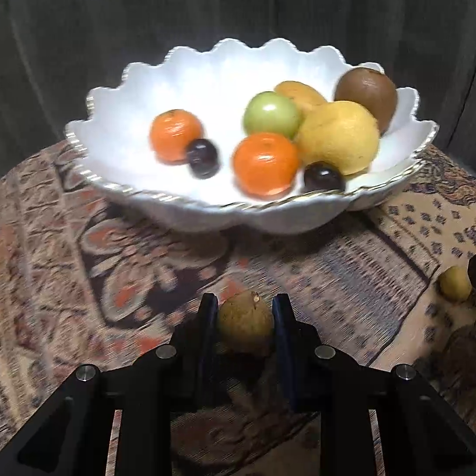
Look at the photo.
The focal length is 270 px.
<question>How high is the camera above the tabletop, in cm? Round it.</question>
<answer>The camera is at 14 cm.</answer>
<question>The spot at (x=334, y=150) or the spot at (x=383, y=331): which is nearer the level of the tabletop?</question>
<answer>The spot at (x=383, y=331) is lower.</answer>
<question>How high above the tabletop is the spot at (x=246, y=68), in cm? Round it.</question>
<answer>Its height is 4 cm.</answer>
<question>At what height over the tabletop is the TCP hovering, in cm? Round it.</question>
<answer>The drop is 2 cm.</answer>
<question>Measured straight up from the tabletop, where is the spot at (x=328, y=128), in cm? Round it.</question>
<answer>It's 5 cm up.</answer>
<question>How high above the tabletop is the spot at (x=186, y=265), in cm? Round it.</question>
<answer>Its height is 0 cm.</answer>
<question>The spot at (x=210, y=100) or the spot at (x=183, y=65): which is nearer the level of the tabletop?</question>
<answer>It's the spot at (x=210, y=100).</answer>
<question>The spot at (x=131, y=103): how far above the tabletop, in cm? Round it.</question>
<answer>Its height is 4 cm.</answer>
